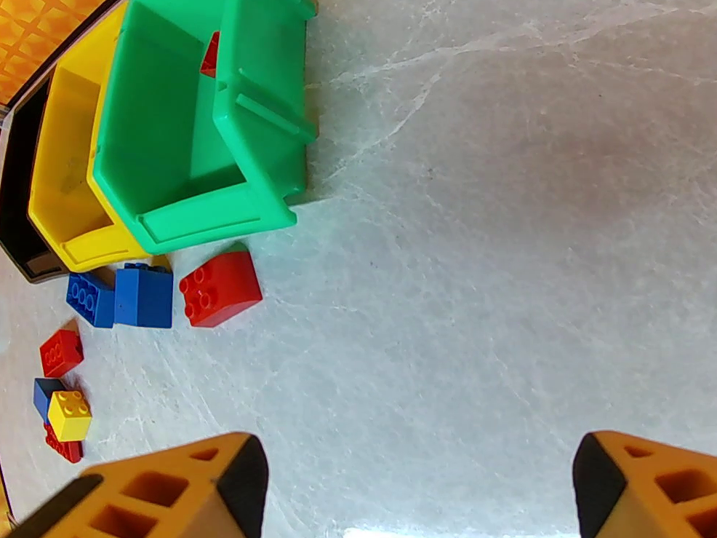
<question>If this image were projected onto a see-through screen, is the red lego @ column 220, row 288 on the left or right for viewers behind the screen?</question>
<answer>right</answer>
<question>Would the green container @ column 198, row 159 get closer to the centre if the camera's view shifted right?</question>
<answer>no</answer>
